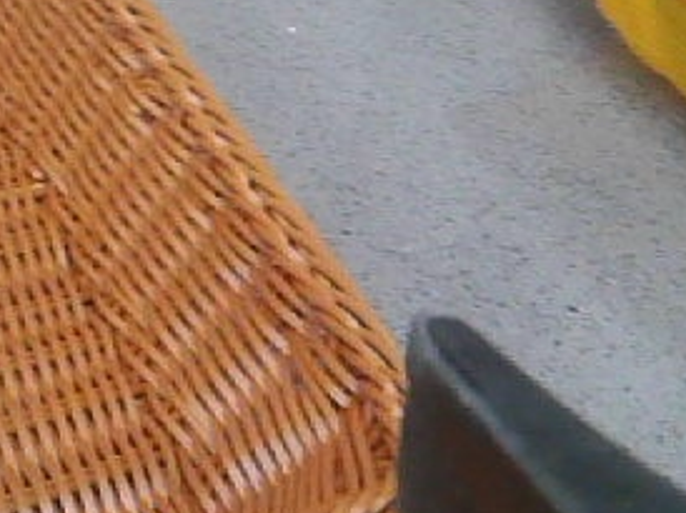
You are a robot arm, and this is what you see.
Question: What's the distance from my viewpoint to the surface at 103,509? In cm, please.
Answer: roughly 29.8 cm

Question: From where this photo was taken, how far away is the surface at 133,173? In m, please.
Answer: roughly 0.345 m

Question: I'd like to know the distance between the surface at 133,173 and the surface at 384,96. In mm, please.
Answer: roughly 160 mm

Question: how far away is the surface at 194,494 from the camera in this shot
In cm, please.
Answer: roughly 30.3 cm

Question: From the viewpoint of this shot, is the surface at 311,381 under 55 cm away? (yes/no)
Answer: yes

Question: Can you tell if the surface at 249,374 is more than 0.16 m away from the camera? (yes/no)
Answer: yes

